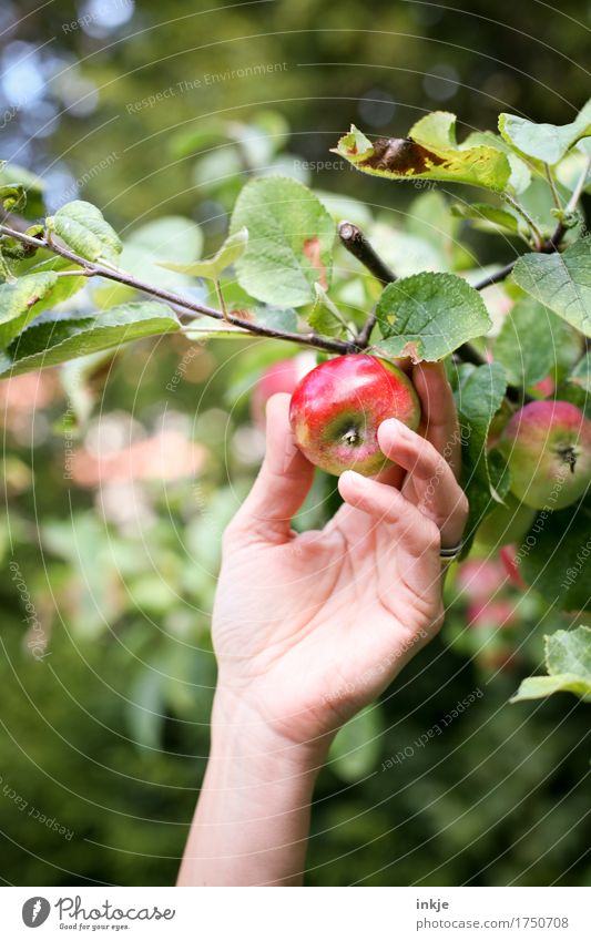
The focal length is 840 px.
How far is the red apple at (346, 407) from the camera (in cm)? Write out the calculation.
Opposite edges: (289, 415), (420, 415)
Physical size ≈ 7.8 cm
Apparent size = 420 - 289 = 131 px
Distance = focal length × physical size / apparent size = 840 × 7.8 / 131 = 50.0 cm
